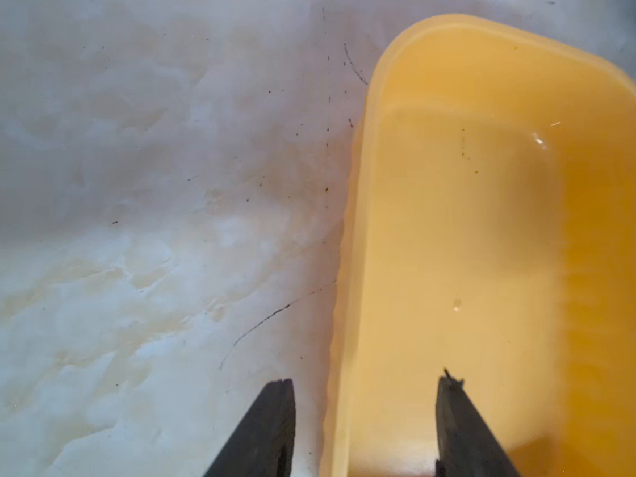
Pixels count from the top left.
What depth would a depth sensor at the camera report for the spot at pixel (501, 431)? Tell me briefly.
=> Roughly 21.3 centimeters.
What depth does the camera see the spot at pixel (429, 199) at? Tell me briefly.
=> I'd say 20.9 centimeters.
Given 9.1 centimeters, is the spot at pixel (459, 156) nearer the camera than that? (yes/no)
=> no
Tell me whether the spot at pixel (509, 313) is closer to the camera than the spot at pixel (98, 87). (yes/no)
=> no
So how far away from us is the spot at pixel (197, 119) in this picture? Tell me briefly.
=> Depth: 18.8 centimeters.
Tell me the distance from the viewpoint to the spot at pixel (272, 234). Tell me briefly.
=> 19.3 centimeters from the camera.
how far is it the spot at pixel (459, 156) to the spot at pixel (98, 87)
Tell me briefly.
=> 18.8 centimeters or so.
